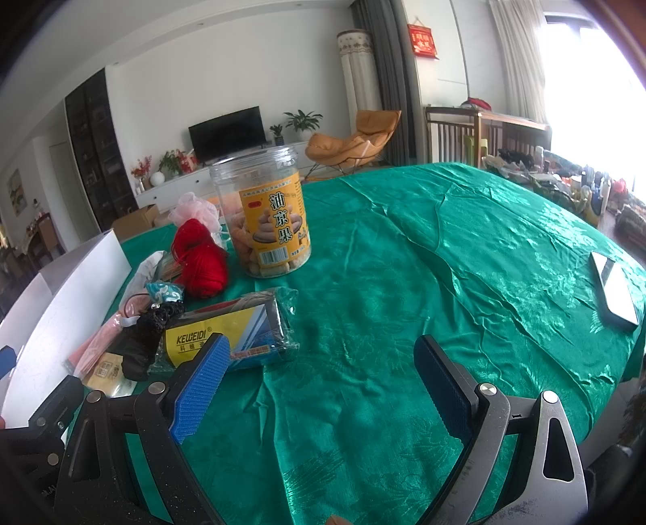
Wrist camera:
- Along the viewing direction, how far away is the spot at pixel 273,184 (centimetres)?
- 27cm
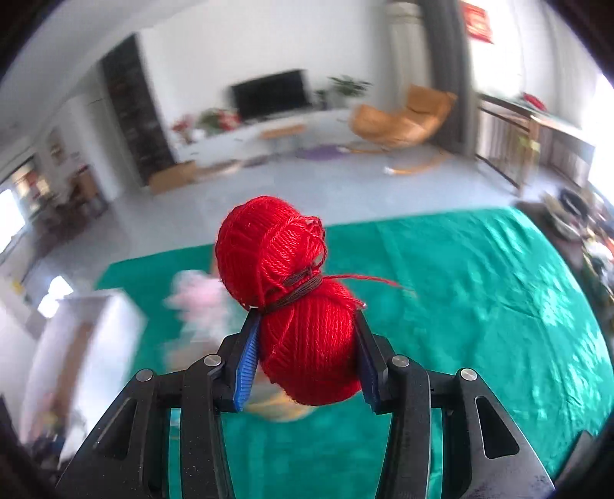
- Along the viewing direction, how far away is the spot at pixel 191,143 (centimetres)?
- 241cm
